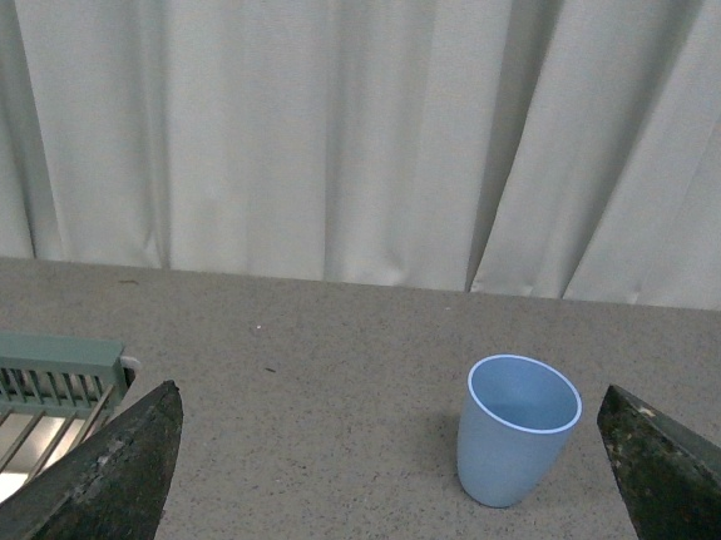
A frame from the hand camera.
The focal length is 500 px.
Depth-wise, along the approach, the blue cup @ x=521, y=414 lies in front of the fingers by 227 mm.
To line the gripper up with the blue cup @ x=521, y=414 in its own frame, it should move 137 mm right and 205 mm down.
